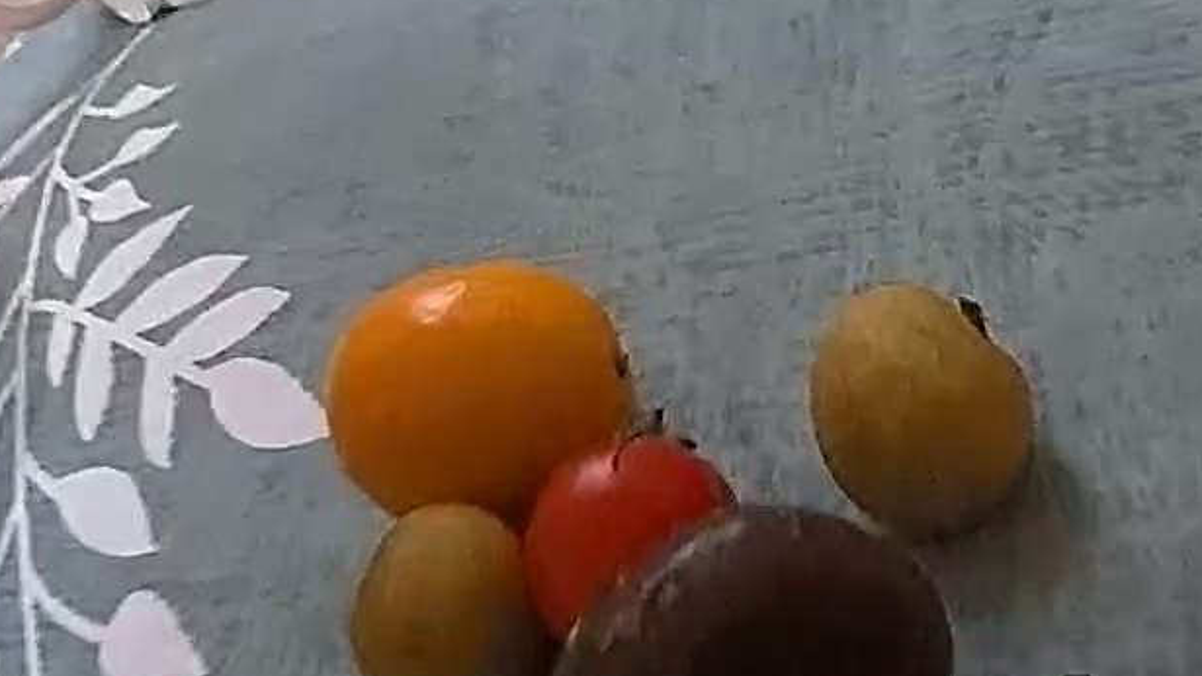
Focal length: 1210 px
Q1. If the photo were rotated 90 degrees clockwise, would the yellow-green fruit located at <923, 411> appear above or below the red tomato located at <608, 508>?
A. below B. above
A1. A

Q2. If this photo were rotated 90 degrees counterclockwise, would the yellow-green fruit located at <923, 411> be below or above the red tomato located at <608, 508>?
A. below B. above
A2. B

